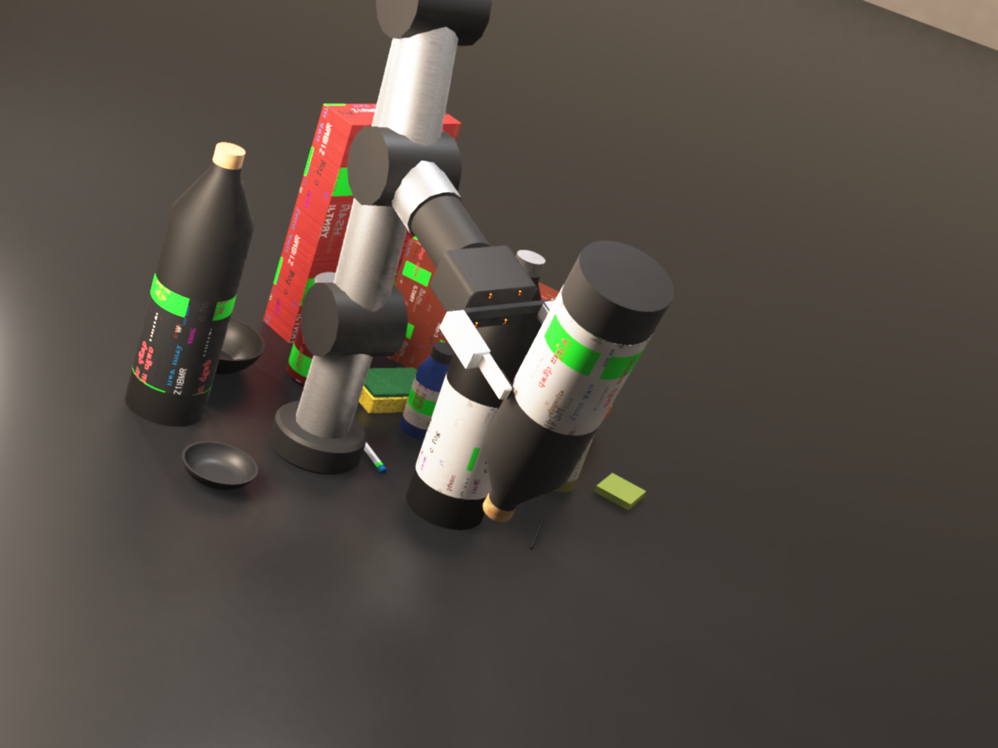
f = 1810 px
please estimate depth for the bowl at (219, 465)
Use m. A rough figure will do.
1.9 m
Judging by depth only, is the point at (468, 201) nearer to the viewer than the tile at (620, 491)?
no
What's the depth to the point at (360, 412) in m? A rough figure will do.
2.1 m
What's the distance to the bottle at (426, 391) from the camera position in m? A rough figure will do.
2.1 m
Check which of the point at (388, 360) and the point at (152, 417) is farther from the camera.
the point at (388, 360)
